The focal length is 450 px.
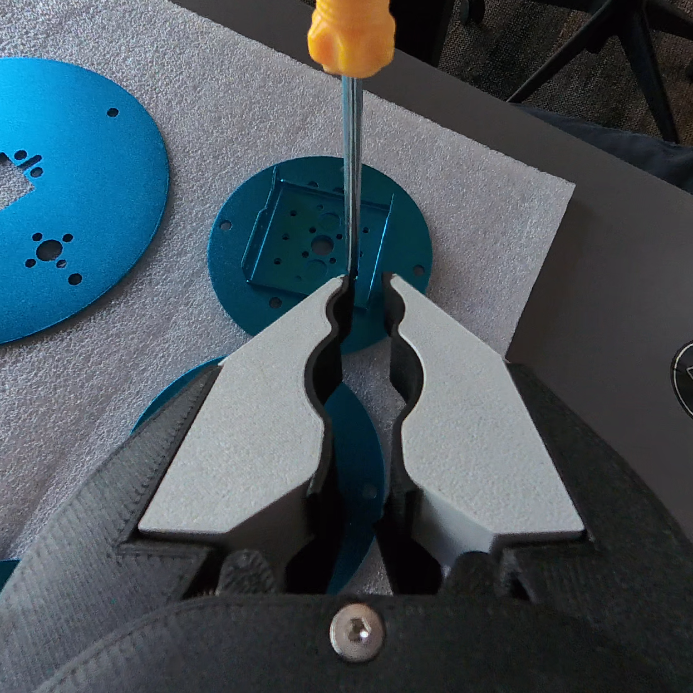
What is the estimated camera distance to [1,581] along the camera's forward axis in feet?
0.433

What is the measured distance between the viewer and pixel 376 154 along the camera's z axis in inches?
6.97

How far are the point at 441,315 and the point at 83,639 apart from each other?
8.6cm

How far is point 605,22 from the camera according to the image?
0.922 metres

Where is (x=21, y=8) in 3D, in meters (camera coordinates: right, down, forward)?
(-0.137, -0.144, 0.190)

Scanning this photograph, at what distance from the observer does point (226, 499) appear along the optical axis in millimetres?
71

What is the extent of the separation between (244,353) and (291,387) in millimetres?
17

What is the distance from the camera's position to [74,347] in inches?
6.00

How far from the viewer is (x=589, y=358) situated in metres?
0.159

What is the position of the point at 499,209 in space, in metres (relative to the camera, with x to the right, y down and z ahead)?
(0.061, -0.055, 0.172)

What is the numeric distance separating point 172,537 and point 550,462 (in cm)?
5.9

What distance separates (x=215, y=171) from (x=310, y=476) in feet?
0.457

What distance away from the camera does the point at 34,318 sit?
0.153m

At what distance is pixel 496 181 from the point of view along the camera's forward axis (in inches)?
6.90

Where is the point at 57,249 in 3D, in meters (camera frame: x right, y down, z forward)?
(-0.100, -0.034, 0.161)

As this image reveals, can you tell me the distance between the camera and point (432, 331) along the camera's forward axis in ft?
0.342
